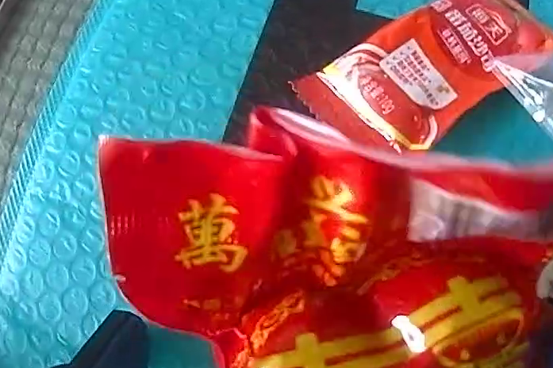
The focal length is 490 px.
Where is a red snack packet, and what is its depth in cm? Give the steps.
Position in the image: (396, 90)
Edges: (399, 16), (461, 115)
Apparent size = √((461 - 399)² + (115 - 16)²) = 117 px
True size ≈ 3.5 cm
Distance from the camera = focal length × true size / apparent size = 490 × 3.5 / 117 = 14.7 cm
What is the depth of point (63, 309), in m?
0.121
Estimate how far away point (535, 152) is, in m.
0.145
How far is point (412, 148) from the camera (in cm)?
13.5
